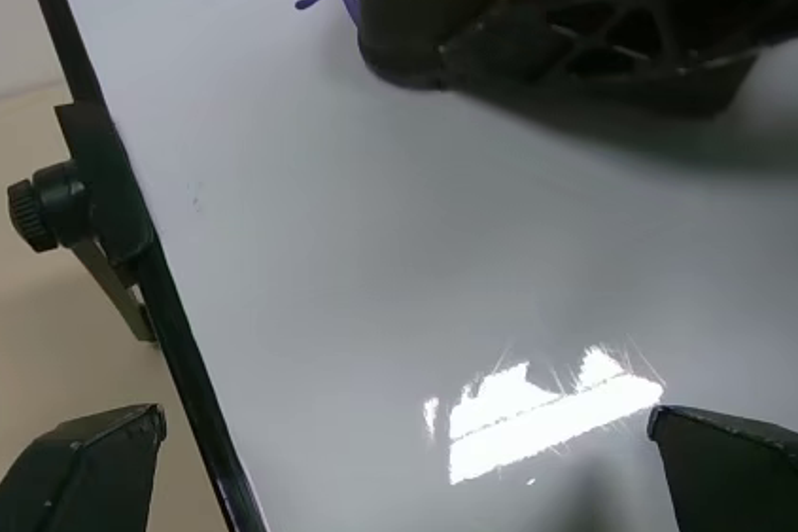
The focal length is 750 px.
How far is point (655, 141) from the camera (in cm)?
13.5
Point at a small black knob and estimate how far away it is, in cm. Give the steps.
Pixel: (29, 220)
Opposite edges: (15, 183), (42, 250)
Span in the image = sqrt((42 - 15)**2 + (250 - 183)**2) = 72 px
Physical span ~ 1.2 cm
Distance from the camera = focal length * physical span / span in the image = 750 * 1.2 / 72 = 12.5 cm
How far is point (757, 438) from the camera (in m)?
0.08
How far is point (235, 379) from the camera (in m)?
0.12
